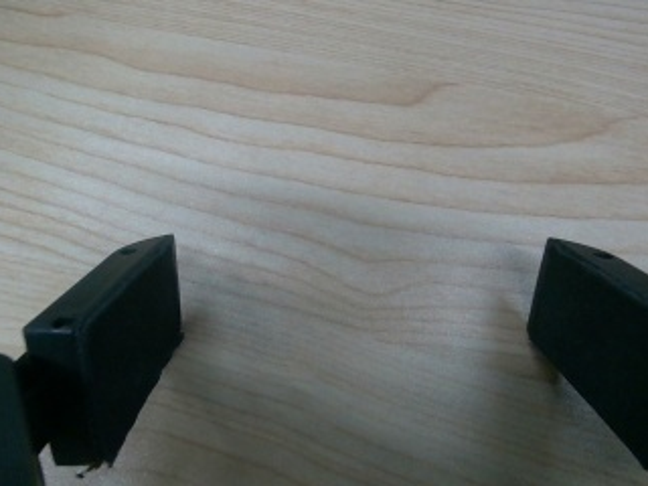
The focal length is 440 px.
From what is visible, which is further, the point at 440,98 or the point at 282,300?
the point at 440,98

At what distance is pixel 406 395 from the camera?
0.314 feet

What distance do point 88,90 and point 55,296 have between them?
0.07 m

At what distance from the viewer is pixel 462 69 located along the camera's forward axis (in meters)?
0.14

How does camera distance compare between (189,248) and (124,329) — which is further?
(189,248)

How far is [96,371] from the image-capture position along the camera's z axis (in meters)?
0.06

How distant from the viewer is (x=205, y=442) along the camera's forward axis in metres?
0.09

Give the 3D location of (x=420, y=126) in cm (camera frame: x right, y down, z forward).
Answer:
(2.8, -3.4, 13.0)

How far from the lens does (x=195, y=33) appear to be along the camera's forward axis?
148 millimetres

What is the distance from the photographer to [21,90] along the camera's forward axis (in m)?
0.14

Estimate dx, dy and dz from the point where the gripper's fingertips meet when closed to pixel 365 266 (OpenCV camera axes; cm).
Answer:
(0.5, -0.1, -0.3)

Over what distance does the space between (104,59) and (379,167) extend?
9.8 centimetres

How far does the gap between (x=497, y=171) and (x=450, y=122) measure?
2.1 centimetres

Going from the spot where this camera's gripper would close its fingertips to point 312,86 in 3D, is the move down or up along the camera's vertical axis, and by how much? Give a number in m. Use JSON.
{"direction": "up", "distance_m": 0.055}

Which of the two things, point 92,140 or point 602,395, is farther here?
point 92,140

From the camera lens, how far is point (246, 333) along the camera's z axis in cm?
10.1

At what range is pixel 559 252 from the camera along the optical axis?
8.3cm

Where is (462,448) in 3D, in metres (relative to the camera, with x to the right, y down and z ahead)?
(0.029, 0.042, 0.091)

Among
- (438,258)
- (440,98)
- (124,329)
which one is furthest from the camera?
(440,98)

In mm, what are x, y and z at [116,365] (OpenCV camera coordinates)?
(-32, 19, 66)

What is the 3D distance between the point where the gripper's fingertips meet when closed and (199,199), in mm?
43

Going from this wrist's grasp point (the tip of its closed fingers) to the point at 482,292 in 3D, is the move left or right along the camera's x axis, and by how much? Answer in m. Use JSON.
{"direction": "right", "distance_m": 0.033}

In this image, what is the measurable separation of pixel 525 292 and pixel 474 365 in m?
0.02

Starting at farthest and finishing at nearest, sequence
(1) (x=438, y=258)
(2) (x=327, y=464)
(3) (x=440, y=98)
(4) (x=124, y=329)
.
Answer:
(3) (x=440, y=98) → (1) (x=438, y=258) → (2) (x=327, y=464) → (4) (x=124, y=329)

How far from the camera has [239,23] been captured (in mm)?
151

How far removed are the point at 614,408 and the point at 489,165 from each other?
0.07 m

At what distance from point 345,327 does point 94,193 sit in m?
0.08
